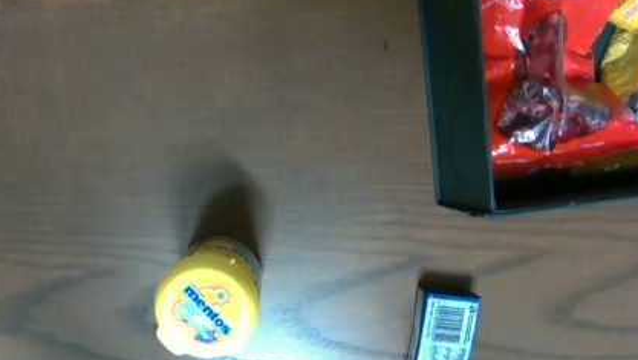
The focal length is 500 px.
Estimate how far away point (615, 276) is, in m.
0.349
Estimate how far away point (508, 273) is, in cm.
35.0
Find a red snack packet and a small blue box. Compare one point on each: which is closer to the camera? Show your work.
Red snack packet: at (565, 123), depth ≈ 28.3 cm
Small blue box: at (447, 313), depth ≈ 33.1 cm
Comparison: 28.3 < 33.1
Closer: red snack packet
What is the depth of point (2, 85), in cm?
33.4
